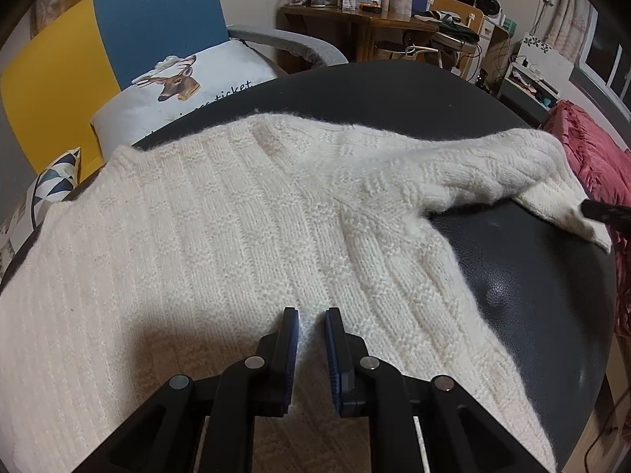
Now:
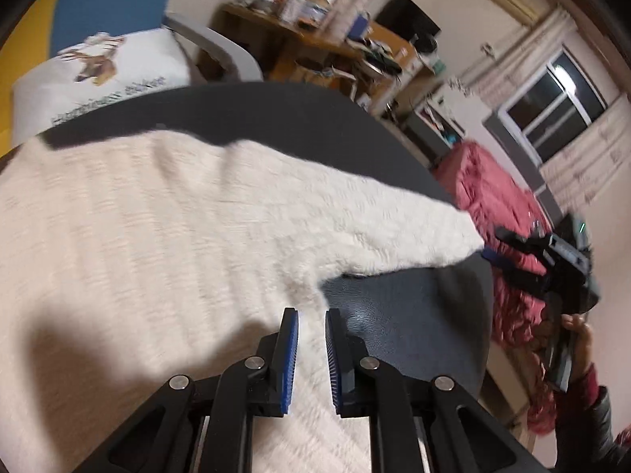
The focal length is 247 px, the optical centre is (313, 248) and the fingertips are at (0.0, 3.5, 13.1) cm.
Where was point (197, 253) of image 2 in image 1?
[313, 222]
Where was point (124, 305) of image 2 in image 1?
[234, 282]
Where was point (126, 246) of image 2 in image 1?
[235, 223]
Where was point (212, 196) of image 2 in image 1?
[324, 164]
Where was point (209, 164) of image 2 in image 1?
[317, 136]
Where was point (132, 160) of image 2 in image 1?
[232, 144]
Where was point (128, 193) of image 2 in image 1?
[232, 173]
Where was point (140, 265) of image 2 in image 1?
[251, 240]
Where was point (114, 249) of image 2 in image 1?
[221, 227]
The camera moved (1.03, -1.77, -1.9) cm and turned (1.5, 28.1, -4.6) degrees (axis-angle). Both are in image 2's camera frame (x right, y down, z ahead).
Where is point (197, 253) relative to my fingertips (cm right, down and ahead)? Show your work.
Same point in image 1: (313, 222)
Lens distortion: small
Corrected for the turn = (313, 222) rotated by (-1.5, -28.1, 4.6) degrees = (184, 220)
Disparity in y = 220 - 253 = -33 px
Pixels from centre = 220 - 248 = -28 px
Depth = (focal length × move down - pixels from centre × move ahead) / disparity = (247 × (-1.77) - (-28) × (-1.9)) / (-33) = (-437.19 - 53.2) / (-33) = -490.39 / (-33) = 14.9 cm
Right of the camera ≈ -7.7 cm
Down from the camera ≈ 0.3 cm
Offset = (right, down, depth) - fingertips = (-7.7, 0.3, 14.9) - (0.0, 3.5, 13.1) = (-7.7, -3.2, 1.8) cm
Between the fingers? no
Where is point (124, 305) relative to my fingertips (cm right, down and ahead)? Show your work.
Same point in image 1: (234, 282)
Lens distortion: too large to triangulate
Depth ≈ 11.4 cm
Right of the camera ≈ -11.5 cm
Down from the camera ≈ 3.5 cm
Offset = (right, down, depth) - fingertips = (-11.5, 3.5, 11.4) - (0.0, 3.5, 13.1) = (-11.5, 0.0, -1.7) cm
Between the fingers? no
